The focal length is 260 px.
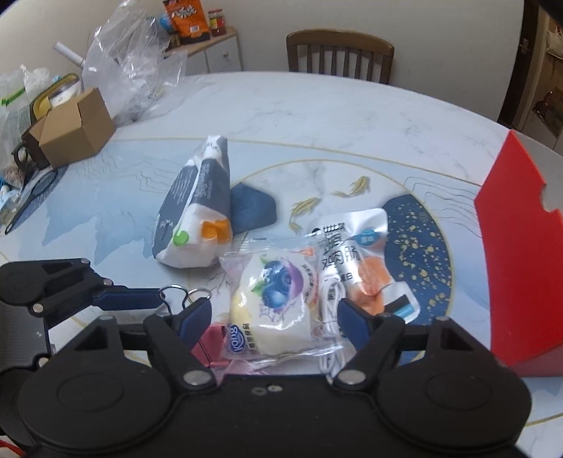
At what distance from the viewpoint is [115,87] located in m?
0.38

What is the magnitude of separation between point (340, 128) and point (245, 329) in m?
0.32

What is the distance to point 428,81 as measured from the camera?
0.86 m

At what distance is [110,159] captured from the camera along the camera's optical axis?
14.32 inches

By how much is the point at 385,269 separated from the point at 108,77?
55.6cm

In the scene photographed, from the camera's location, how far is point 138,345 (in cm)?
7.8

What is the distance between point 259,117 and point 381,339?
0.39 m

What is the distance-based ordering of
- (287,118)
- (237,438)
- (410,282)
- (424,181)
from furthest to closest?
(287,118)
(424,181)
(410,282)
(237,438)

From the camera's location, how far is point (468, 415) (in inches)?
1.37

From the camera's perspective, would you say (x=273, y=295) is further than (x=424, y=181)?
No

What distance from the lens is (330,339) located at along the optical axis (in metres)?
0.16

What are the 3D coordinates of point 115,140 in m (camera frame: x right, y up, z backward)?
(-0.304, 0.190, -0.404)

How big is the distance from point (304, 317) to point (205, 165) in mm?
143

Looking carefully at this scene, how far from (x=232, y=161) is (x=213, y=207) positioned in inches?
5.64

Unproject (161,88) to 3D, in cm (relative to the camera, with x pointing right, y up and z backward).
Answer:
(-26.5, 35.2, -49.3)

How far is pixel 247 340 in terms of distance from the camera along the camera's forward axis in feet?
0.43

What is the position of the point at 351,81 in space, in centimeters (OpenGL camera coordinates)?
(16.2, 33.9, -46.8)

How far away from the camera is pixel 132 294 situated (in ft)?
0.56

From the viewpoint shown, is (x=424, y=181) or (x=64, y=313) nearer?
(x=64, y=313)

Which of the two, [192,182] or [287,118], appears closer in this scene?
[192,182]

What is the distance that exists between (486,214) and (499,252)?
0.183 feet

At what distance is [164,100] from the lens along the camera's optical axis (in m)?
0.47

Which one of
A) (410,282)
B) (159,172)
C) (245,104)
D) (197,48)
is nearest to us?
(410,282)
